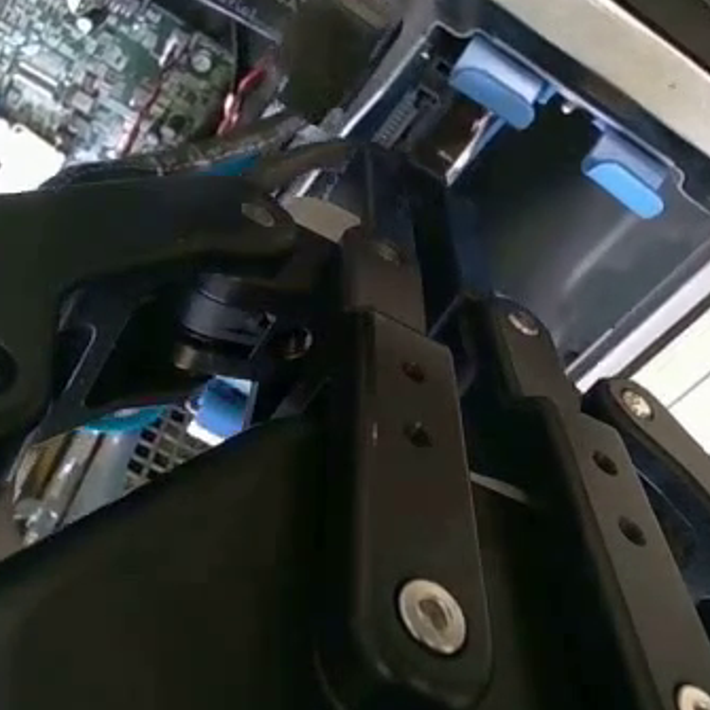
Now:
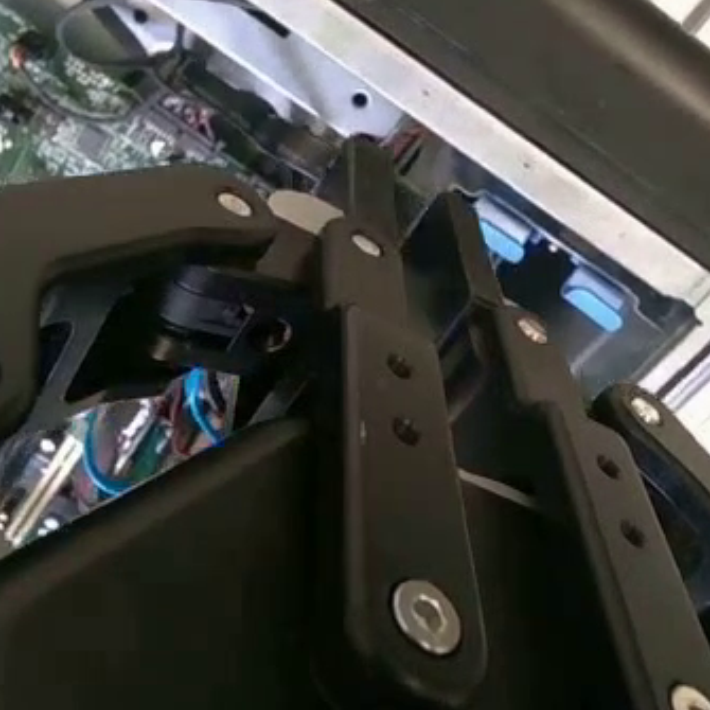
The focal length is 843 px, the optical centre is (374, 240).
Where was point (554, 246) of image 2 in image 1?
[572, 106]
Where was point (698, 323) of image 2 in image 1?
out of view
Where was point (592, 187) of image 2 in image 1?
[635, 17]
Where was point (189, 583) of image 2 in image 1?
on the gripper
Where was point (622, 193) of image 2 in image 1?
[677, 25]
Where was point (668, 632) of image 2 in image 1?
on the gripper
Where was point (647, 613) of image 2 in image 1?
on the gripper
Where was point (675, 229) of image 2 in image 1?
out of view
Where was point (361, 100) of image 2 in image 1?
out of view
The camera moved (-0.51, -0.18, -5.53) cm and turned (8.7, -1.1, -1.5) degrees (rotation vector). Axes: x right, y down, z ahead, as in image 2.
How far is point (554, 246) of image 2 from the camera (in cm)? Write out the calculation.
Match in image 1: (572, 106)
Lens distortion: small
Without the rotation = (572, 106) rotated by (-8.7, 1.1, 1.5) degrees = (588, 240)
Disparity in x = 588 - 554 = 34 px
Pixels from centre = 588 - 374 = 214 px
Depth = (focal length · move right - pixels from centre · move ahead) / disparity = (843 · (-0.51) - 214 · (-5.53)) / 34 = (-429.93 - (-1183.42)) / 34 = 753.49 / 34 = 22.2 cm
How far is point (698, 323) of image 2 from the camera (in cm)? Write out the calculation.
Match in image 1: out of view, so can't triangulate
Depth by eye ≈ 20.1 cm
